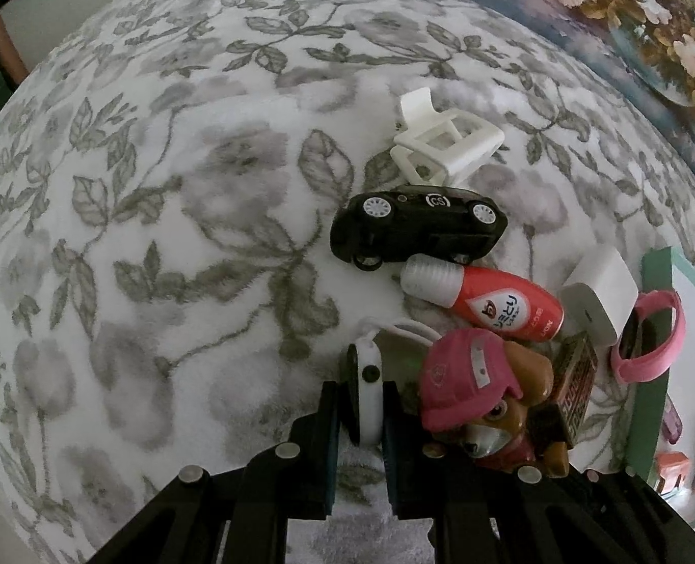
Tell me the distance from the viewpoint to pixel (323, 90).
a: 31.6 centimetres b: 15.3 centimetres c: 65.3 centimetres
b
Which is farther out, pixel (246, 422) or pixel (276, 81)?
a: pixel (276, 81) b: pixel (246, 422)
a
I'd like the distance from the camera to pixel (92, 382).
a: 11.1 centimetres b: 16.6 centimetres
a
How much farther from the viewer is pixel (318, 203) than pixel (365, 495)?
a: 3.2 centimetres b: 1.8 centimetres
a
